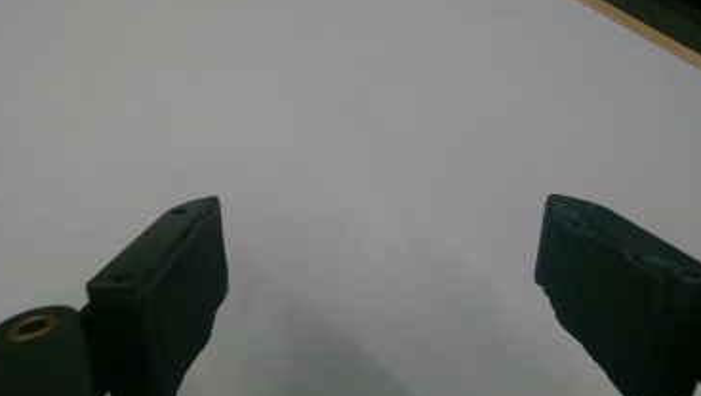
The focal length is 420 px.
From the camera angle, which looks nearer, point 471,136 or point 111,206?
point 111,206

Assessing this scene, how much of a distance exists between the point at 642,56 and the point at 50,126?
0.393 metres

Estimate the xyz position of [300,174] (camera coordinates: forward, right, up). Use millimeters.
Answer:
(171, -21, 10)

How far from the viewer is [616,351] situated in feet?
0.242

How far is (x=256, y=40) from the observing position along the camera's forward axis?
0.214m

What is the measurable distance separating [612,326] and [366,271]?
0.291 feet

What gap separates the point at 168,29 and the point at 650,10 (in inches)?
66.58

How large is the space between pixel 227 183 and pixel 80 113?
2.55 inches

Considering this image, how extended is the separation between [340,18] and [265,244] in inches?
6.34

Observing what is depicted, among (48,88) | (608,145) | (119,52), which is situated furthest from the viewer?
(608,145)

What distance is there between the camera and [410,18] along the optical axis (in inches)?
10.59

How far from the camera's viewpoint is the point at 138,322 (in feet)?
0.200

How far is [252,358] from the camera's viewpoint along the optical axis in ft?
0.411

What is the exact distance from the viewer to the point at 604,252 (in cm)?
7.4

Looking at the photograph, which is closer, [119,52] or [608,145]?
[119,52]

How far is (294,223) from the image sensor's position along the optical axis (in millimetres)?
157

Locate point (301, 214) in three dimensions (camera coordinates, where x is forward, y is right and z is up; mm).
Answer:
(160, -19, -6)

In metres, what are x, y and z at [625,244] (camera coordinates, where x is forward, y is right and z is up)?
(0.072, 0.047, -0.008)

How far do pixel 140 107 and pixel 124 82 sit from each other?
16 millimetres

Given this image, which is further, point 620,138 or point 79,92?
point 620,138

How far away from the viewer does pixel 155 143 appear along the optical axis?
0.161 metres

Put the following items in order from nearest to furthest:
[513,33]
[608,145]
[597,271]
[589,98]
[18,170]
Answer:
[597,271]
[18,170]
[608,145]
[589,98]
[513,33]

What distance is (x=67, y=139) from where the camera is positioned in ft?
0.498
